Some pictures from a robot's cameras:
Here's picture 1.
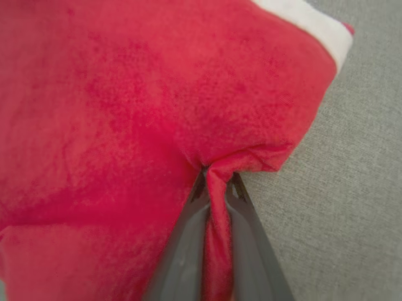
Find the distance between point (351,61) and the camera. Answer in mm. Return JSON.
{"answer_mm": 125}
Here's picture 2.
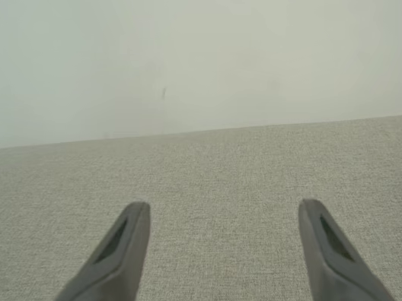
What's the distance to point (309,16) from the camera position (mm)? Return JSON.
{"answer_mm": 560}
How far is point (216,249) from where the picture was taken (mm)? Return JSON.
{"answer_mm": 250}
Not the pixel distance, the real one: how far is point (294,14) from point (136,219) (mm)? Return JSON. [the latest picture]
{"answer_mm": 531}
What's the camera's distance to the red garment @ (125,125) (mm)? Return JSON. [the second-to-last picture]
{"answer_mm": 110}
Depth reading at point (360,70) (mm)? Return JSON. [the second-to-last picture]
{"answer_mm": 123}
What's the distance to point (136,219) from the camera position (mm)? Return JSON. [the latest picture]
{"answer_mm": 102}
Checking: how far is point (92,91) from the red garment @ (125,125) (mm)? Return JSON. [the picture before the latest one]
{"answer_mm": 24}
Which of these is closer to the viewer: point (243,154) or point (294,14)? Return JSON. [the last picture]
{"answer": "point (243,154)"}
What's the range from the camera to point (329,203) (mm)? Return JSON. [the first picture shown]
{"answer_mm": 102}
